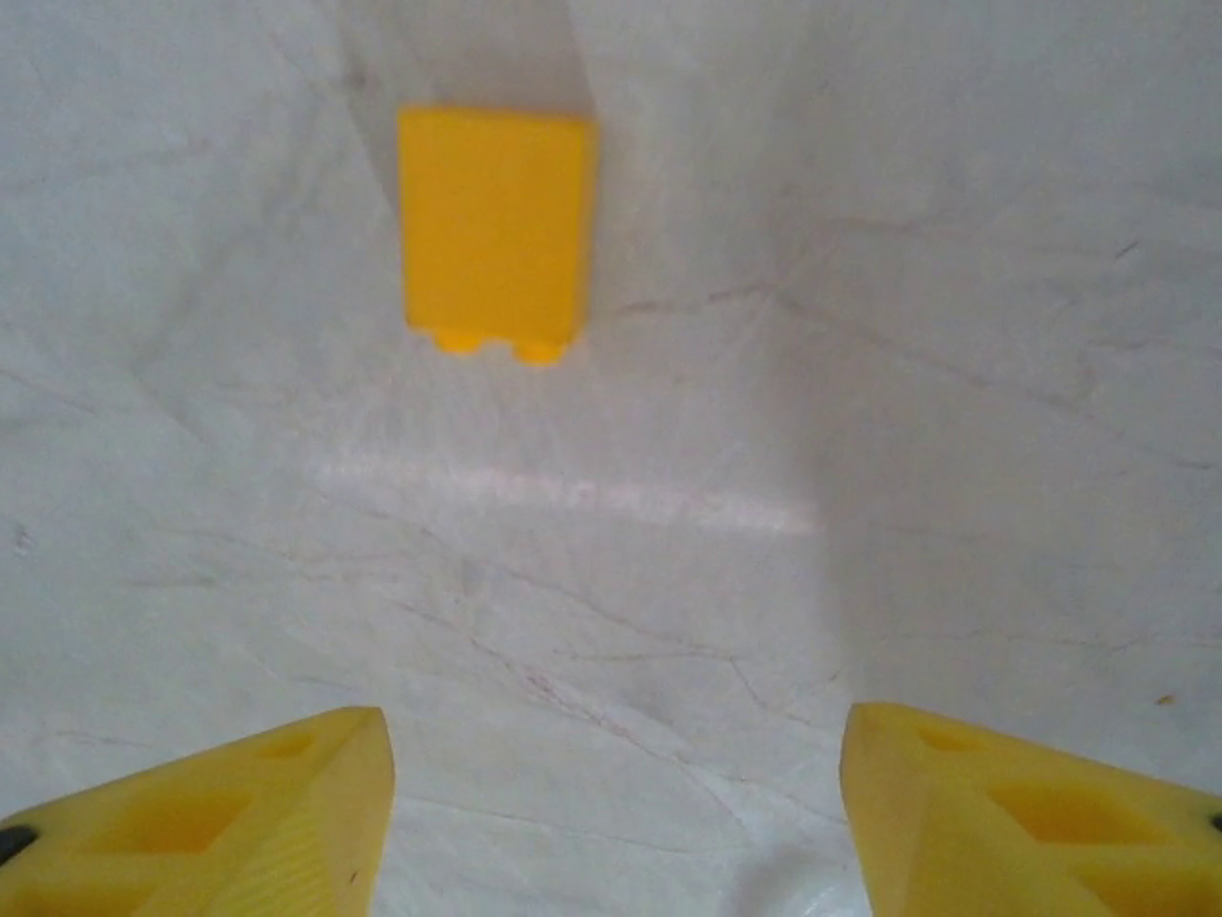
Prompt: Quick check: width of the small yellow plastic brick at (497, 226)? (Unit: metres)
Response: approximately 0.033 m

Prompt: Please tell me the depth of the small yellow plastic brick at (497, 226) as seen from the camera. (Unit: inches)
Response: approximately 5.0 in

